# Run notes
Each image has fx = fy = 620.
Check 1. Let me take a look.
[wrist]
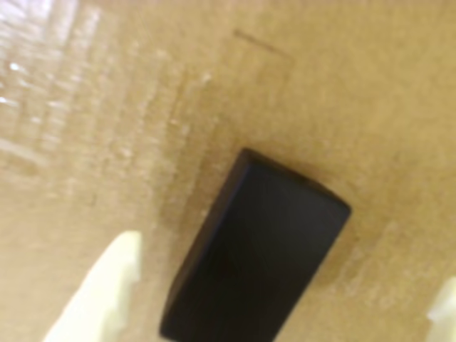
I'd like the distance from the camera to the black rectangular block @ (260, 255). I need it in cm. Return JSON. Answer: {"estimate_cm": 11.6}
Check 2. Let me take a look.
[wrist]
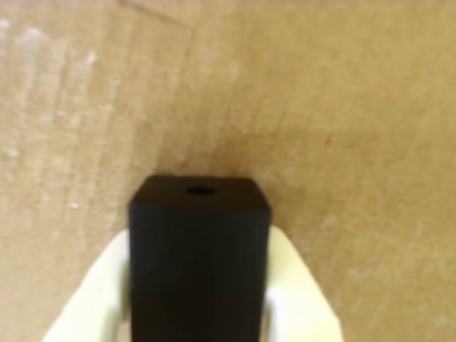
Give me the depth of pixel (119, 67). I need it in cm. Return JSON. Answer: {"estimate_cm": 10.3}
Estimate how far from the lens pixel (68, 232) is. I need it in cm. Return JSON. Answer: {"estimate_cm": 11.3}
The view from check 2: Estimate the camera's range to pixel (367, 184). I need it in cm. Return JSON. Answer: {"estimate_cm": 11.1}
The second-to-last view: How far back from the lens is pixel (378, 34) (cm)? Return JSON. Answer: {"estimate_cm": 12.2}
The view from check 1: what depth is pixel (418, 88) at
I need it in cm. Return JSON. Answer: {"estimate_cm": 12.5}
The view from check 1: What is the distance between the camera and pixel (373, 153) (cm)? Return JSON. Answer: {"estimate_cm": 12.8}
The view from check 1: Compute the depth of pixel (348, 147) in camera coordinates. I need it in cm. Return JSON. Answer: {"estimate_cm": 12.7}
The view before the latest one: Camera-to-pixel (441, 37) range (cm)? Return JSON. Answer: {"estimate_cm": 12.3}
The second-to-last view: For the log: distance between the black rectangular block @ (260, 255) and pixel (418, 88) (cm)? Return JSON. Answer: {"estimate_cm": 4.8}
